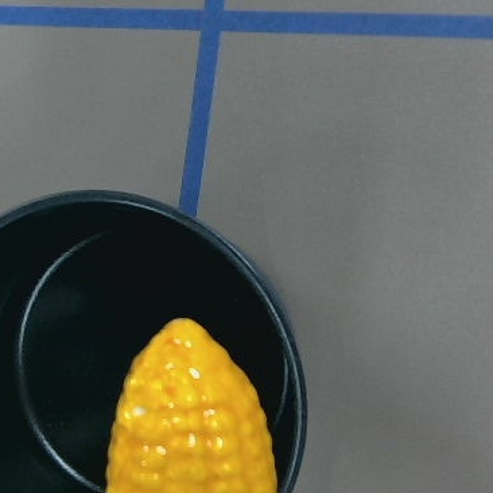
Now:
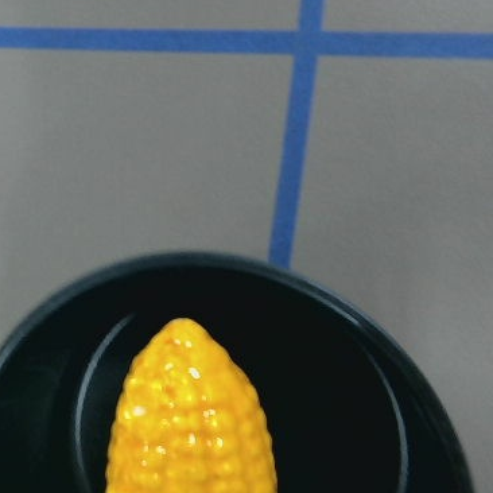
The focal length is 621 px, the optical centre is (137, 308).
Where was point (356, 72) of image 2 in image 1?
[251, 45]
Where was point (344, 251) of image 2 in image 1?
[241, 200]
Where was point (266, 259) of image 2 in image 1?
[177, 207]
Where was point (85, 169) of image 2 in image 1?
[26, 129]
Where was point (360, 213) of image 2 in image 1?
[254, 167]
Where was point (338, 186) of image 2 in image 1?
[237, 144]
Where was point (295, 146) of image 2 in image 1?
[202, 109]
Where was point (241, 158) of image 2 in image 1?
[157, 120]
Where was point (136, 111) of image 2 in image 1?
[69, 79]
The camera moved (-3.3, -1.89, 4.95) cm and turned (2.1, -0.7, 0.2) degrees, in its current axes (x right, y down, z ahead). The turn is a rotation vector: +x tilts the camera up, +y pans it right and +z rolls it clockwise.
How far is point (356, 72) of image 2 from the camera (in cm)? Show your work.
Match in image 1: (251, 45)
Lens distortion: small
Corrected for the turn = (251, 45) rotated by (-2.1, 0.7, -0.2) degrees = (256, 70)
Parallax in x = 256 - 356 = -100 px
Pixels from centre = 256 - 137 = 119 px
Depth = (focal length · move right - pixels from centre · move ahead) / parallax = (621 · (-3.3) - 119 · 4.95) / (-100) = (-2049.3 - 589.05) / (-100) = -2638.35 / (-100) = 26.4 cm
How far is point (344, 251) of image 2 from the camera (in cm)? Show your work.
Match in image 1: (241, 200)
Lens distortion: small
Corrected for the turn = (241, 200) rotated by (-2.1, 0.7, -0.2) degrees = (248, 223)
Parallax in x = 248 - 344 = -96 px
Pixels from centre = 248 - 137 = 111 px
Depth = (focal length · move right - pixels from centre · move ahead) / parallax = (621 · (-3.3) - 111 · 4.95) / (-96) = (-2049.3 - 549.45) / (-96) = -2598.75 / (-96) = 27.1 cm
